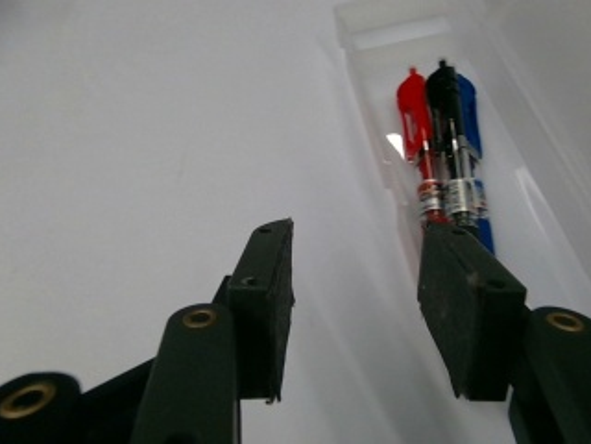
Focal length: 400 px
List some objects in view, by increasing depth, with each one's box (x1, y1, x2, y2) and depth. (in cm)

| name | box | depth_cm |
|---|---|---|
| black pen | [427, 59, 478, 237] | 18.1 |
| red pen | [397, 67, 449, 226] | 19.5 |
| blue pen | [458, 74, 495, 253] | 20.1 |

